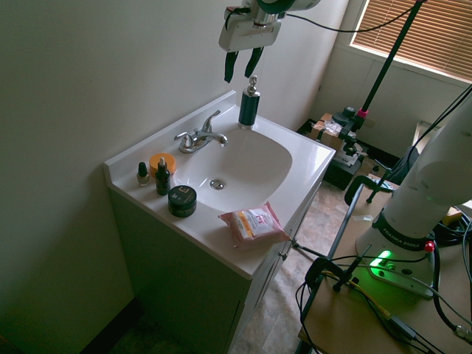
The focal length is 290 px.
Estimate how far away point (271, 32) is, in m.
0.79
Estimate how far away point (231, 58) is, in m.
0.76
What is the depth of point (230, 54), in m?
0.76
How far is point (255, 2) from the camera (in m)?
0.68
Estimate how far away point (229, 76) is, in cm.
80.3
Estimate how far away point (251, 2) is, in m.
0.68
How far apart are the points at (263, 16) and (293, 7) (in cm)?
12.0
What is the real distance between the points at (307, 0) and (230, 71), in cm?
26.1
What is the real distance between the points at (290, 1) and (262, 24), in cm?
17.8
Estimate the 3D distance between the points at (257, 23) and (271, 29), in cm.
8.4
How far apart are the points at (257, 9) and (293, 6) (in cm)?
12.5
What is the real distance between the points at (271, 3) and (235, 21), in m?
0.13
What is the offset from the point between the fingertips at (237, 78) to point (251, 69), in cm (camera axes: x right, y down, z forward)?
3.9, -2.8, 0.6
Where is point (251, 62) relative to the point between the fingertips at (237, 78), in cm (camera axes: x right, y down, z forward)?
4.1, -4.5, -0.6
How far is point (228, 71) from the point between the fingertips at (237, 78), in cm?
6.2
